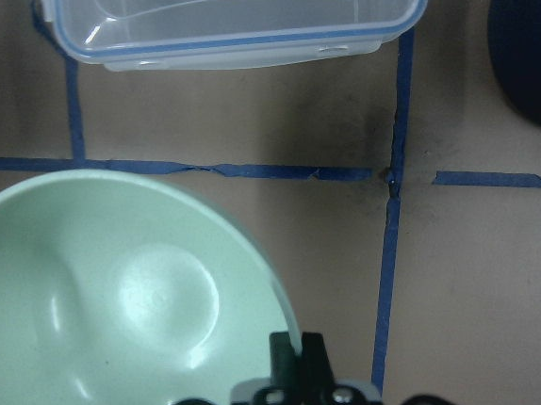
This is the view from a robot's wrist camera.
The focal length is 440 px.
**I'd like the distance from the camera to the surface at (494,12).
(A) 51.0 cm
(B) 8.9 cm
(C) 16.0 cm
(D) 28.5 cm**
(D)

**Hey, which is nearer the camera, the surface at (394,182) or the surface at (224,332)?
(A) the surface at (394,182)
(B) the surface at (224,332)**
(B)

**the depth at the surface at (440,182)?
(A) 136.7 cm
(B) 66.1 cm
(C) 31.9 cm**
(C)

**I'm wondering how far the surface at (440,182) is from the surface at (392,344).
(A) 4.2 cm
(B) 9.0 cm
(C) 13.3 cm
(D) 6.1 cm**
(C)

